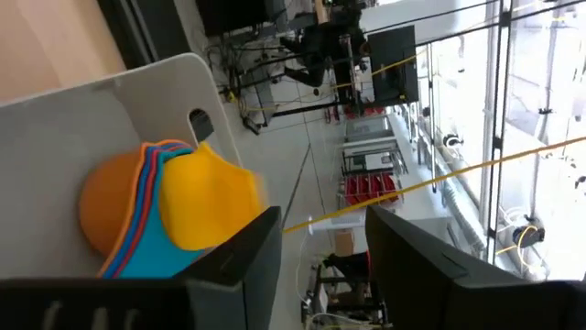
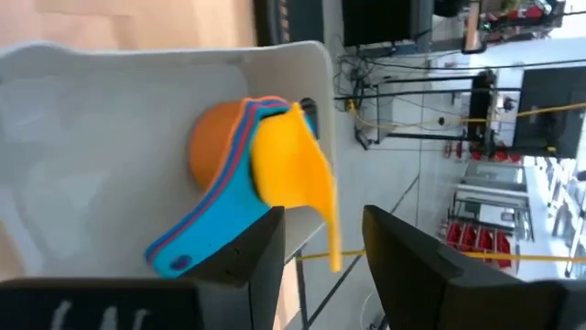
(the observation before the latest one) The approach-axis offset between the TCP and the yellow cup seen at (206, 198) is 0.06 meters.
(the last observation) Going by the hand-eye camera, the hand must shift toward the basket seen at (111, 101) up.
